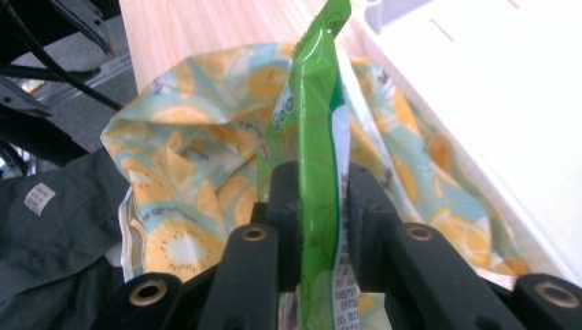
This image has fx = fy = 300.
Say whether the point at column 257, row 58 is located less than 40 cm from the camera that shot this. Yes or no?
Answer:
Yes.
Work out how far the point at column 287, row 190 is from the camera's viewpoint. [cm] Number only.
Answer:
8
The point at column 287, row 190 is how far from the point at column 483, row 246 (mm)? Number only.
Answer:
156
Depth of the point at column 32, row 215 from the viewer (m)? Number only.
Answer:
0.32
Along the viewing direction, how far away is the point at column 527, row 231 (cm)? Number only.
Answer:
17
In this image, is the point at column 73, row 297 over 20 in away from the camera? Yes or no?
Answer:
No.
